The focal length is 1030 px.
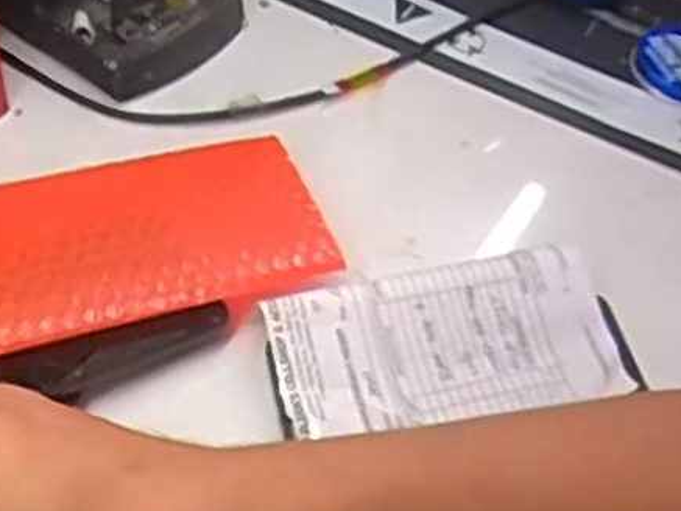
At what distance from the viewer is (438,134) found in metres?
0.560

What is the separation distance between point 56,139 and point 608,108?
301mm

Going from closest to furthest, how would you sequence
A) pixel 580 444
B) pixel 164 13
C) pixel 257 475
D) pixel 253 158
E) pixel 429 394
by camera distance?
pixel 257 475
pixel 580 444
pixel 429 394
pixel 253 158
pixel 164 13

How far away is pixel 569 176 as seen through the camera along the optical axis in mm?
543

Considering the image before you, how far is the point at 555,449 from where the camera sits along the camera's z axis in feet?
1.090

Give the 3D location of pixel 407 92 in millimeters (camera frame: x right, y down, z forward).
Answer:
(37, -90, 574)

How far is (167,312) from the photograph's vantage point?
1.414 feet

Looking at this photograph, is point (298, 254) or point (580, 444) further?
point (298, 254)

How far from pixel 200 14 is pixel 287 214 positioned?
0.162 m

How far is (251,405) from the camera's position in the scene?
0.452 meters

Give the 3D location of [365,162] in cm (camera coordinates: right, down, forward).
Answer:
(1.3, -4.8, 53.7)

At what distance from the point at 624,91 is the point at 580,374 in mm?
214

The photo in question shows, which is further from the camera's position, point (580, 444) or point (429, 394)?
point (429, 394)

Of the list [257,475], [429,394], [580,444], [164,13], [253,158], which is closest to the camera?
[257,475]

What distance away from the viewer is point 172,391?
0.441 metres

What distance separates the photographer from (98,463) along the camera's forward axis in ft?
0.942

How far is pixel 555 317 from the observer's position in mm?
458

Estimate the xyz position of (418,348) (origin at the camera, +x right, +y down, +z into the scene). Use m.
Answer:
(0.034, 0.040, 0.441)

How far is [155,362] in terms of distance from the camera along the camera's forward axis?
437 millimetres

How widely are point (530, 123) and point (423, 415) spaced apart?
0.707ft

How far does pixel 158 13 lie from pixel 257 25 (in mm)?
71

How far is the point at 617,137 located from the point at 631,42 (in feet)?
0.329

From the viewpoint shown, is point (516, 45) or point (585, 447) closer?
point (585, 447)
